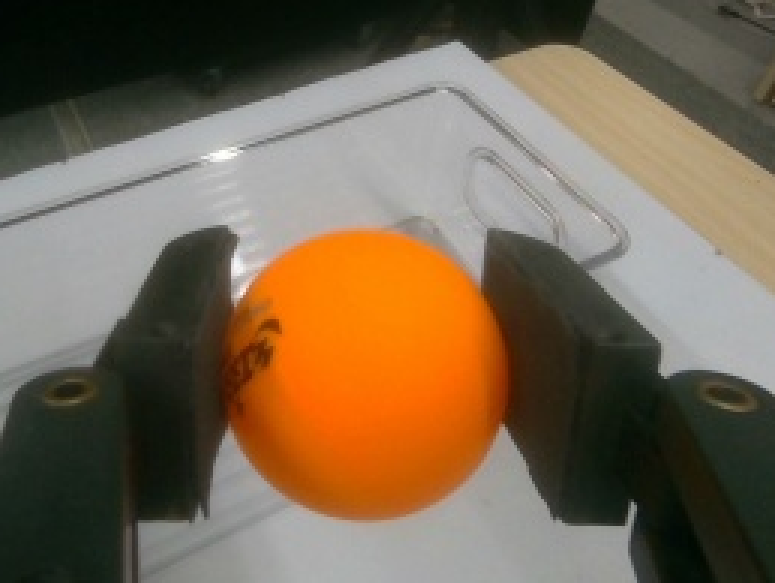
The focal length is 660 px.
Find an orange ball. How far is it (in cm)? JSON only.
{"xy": [364, 368], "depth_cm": 7.6}
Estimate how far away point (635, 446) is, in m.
0.07
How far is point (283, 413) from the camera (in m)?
0.08
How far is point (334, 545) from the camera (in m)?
0.21
